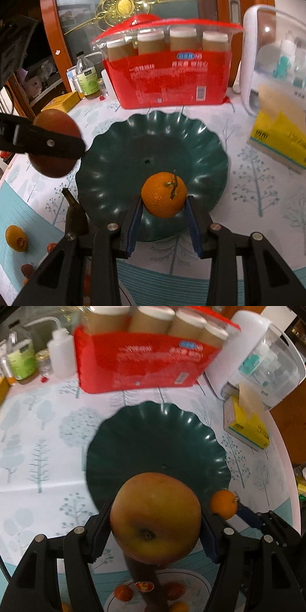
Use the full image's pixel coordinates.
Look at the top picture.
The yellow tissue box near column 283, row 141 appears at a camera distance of 165 mm.
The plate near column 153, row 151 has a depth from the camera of 247 mm.
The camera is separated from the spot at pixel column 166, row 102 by 336 mm.
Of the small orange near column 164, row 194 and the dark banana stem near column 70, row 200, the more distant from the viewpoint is the dark banana stem.
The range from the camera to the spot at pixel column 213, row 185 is 171 mm.
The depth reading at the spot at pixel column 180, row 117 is 268 mm.
